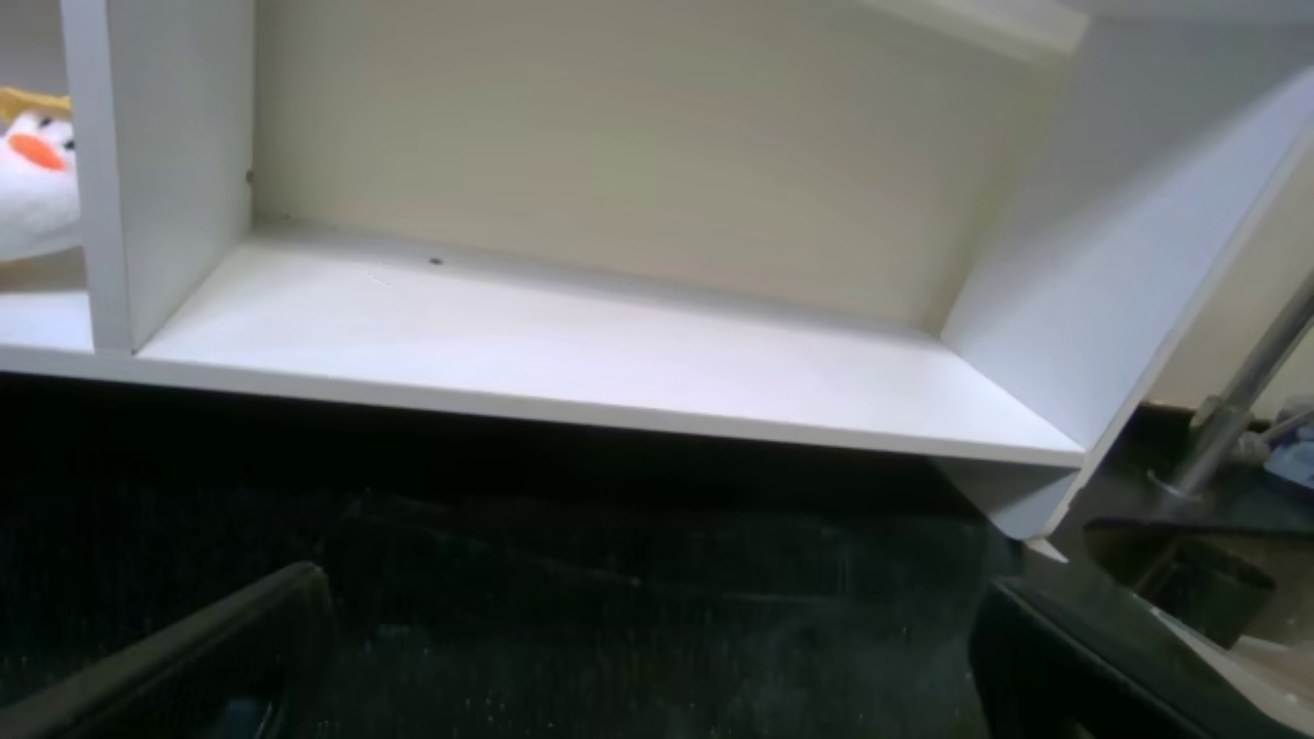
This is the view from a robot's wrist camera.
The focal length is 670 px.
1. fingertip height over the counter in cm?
17.7 cm.
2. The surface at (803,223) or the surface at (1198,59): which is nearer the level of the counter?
The surface at (803,223).
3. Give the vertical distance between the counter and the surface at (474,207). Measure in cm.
11.8 cm.
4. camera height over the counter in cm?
24.6 cm.
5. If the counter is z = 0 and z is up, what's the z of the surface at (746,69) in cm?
24.9 cm.
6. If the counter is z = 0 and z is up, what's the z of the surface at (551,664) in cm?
0.0 cm.
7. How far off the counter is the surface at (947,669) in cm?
0.0 cm.
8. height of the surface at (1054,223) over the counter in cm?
20.5 cm.
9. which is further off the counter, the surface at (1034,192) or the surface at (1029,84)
The surface at (1029,84).
